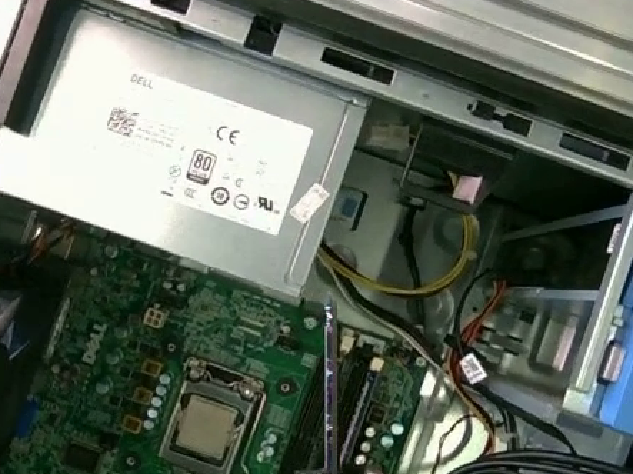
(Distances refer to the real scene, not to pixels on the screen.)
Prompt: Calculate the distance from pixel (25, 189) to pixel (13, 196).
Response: About 0.6 cm.

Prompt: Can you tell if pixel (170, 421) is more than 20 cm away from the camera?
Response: Yes.

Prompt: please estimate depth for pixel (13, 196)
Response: About 21.2 cm.

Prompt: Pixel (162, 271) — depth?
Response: About 34.9 cm.

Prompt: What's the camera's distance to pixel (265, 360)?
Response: About 34.7 cm.

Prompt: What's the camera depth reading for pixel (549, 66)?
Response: About 20.3 cm.

